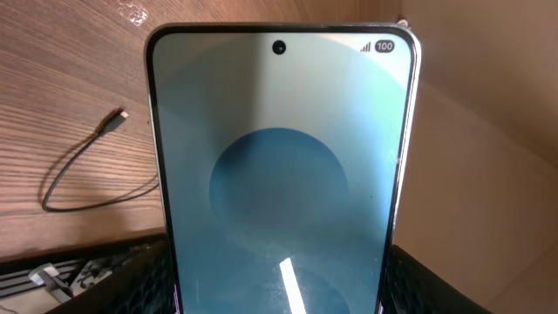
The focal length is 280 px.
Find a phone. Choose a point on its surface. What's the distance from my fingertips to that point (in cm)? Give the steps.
Where the fingertips would meet: pixel (276, 257), depth ≈ 9.5 cm
Phone: pixel (282, 99), depth ≈ 7.5 cm
Ahead = object depth - fingertip depth = 7.5 - 9.5 = -2.0 cm
Right of the fingertips ≈ 0.2 cm
Down from the fingertips ≈ -4.9 cm
Distance = √(ahead² + right² + down²) = √((-2.0)² + 0.2² + (-4.9)²) = 5.3 cm
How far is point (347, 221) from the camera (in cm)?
8.6
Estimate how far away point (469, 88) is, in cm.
75.2
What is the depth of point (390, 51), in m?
0.07
